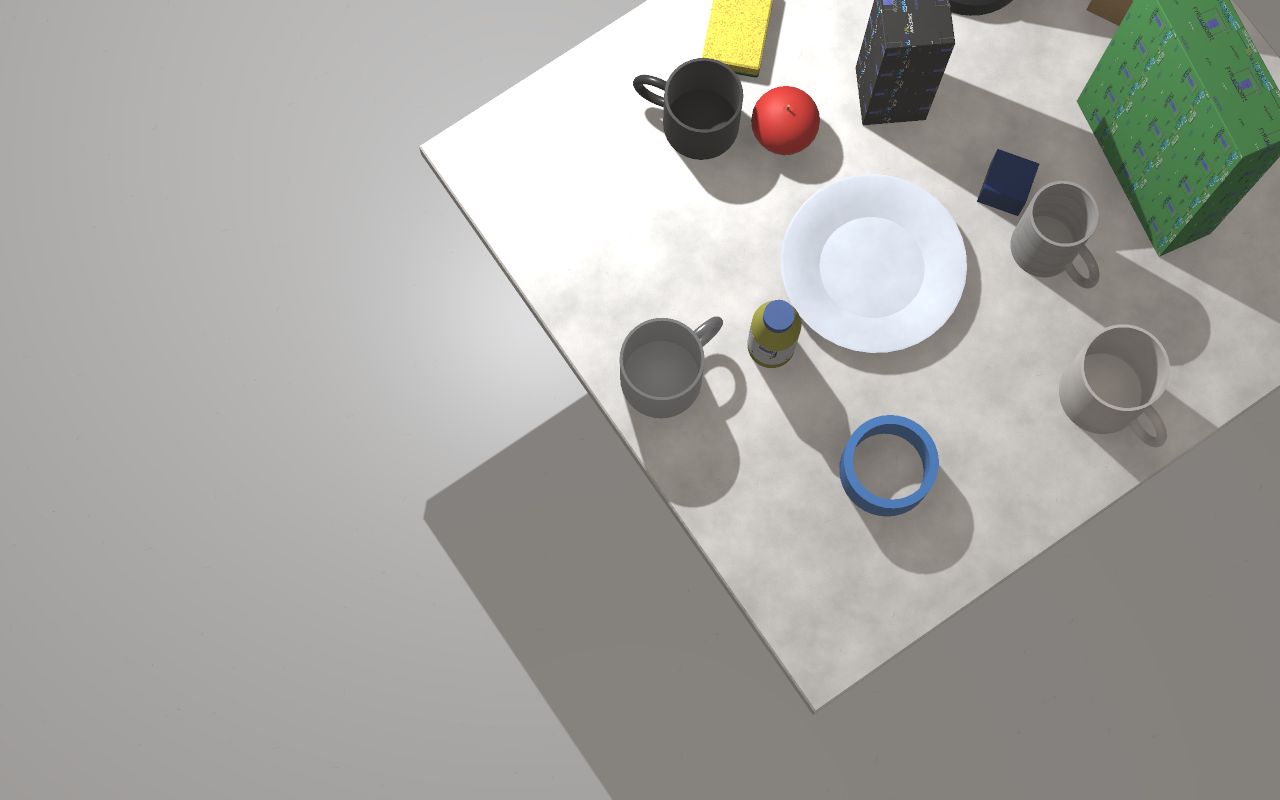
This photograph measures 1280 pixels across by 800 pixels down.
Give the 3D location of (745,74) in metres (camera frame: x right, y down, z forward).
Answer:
(0.111, -0.342, 2.213)

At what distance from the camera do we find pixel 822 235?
2.172m

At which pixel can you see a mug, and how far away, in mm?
(1118,380), 2141 mm

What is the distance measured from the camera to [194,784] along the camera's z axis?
8.685 ft

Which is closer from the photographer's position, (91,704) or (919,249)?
(919,249)

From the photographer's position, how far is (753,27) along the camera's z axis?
2.202 meters

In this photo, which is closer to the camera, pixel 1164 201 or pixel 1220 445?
pixel 1164 201

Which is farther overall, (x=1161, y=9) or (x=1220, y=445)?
(x=1220, y=445)

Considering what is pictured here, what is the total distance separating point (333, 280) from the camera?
109.98 inches

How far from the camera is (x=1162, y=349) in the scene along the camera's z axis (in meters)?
2.042

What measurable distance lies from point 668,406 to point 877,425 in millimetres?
208

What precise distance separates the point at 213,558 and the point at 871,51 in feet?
3.723

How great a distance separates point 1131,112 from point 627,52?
1.721 ft

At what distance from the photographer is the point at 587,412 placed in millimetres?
2755

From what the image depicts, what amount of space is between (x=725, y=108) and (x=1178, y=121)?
476 millimetres

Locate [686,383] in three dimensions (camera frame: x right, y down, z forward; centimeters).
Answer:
(4.7, -1.7, 213.9)

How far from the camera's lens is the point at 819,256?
2169 millimetres

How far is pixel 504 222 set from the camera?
218.1 cm
